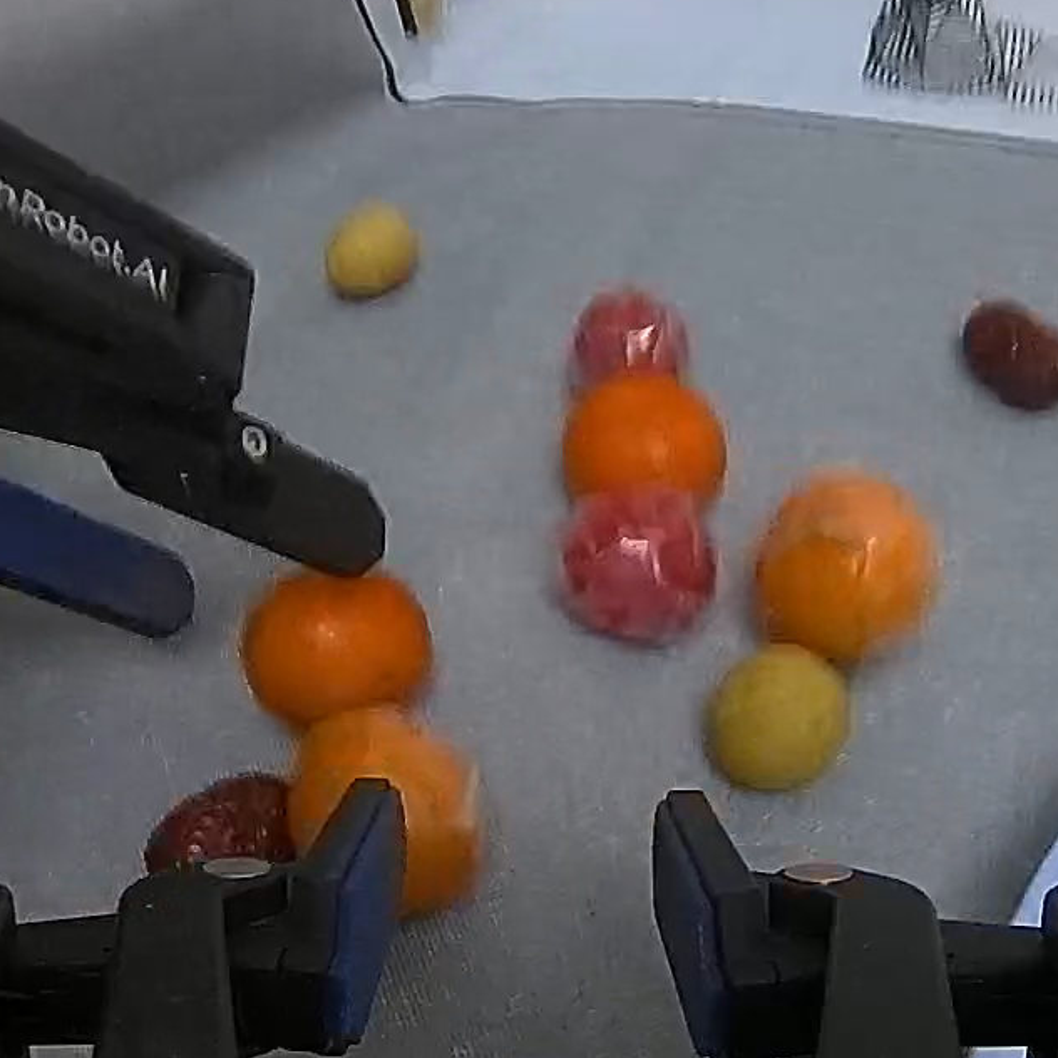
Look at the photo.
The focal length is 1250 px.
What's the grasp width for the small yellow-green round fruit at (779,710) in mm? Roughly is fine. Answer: 27 mm
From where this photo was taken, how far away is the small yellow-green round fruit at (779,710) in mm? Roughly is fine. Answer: 232 mm
